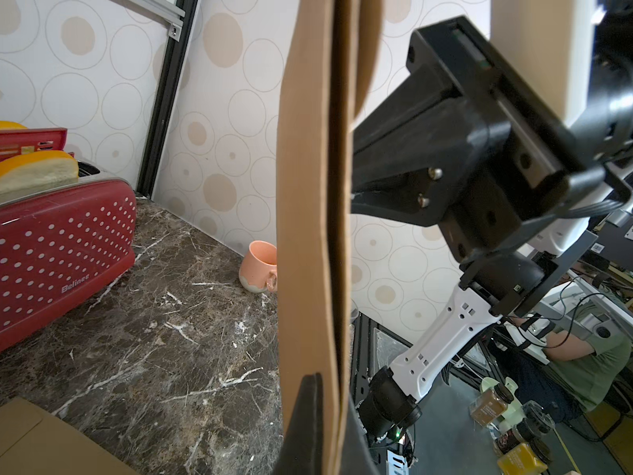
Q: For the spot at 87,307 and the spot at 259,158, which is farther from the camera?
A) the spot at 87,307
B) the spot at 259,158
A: B
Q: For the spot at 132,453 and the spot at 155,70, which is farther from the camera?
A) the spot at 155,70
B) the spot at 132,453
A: A
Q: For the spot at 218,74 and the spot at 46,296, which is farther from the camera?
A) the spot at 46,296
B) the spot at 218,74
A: B
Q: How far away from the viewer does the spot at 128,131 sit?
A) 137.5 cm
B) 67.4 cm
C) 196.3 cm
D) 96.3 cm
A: B
